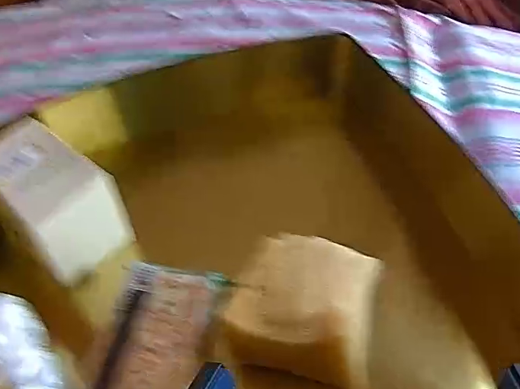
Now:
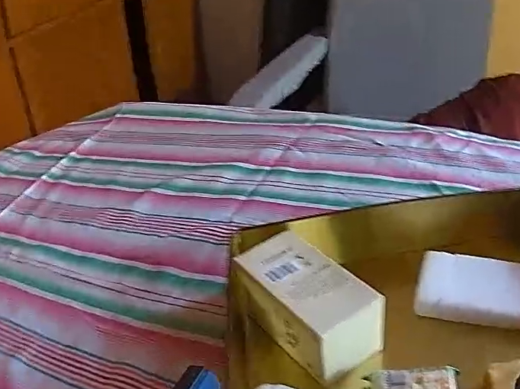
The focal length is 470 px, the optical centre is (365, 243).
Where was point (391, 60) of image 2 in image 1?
out of view
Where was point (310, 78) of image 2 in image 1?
out of view
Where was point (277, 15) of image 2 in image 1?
out of view
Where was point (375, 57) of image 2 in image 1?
out of view
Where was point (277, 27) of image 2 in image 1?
out of view
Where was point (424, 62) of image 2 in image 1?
out of view
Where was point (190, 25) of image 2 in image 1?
out of view
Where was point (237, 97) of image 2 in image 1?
out of view
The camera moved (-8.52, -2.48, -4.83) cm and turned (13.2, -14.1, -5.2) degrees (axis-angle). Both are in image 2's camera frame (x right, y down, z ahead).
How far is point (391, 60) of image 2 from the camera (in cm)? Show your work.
Same point in image 1: out of view, so can't triangulate
Estimated depth ≈ 103.5 cm
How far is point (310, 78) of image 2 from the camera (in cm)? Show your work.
Same point in image 1: out of view, so can't triangulate
Estimated depth ≈ 109.6 cm
